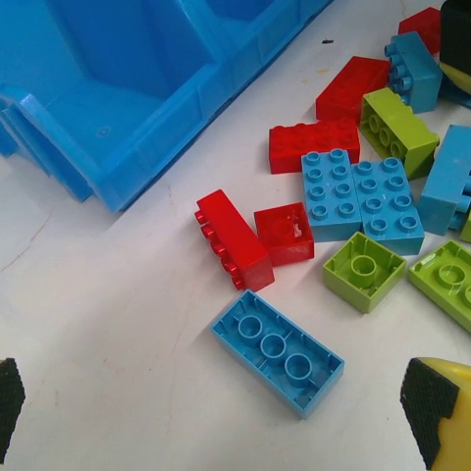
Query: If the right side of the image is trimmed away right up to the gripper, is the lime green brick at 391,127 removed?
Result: yes
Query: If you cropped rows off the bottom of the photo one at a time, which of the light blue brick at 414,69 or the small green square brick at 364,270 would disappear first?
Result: the small green square brick
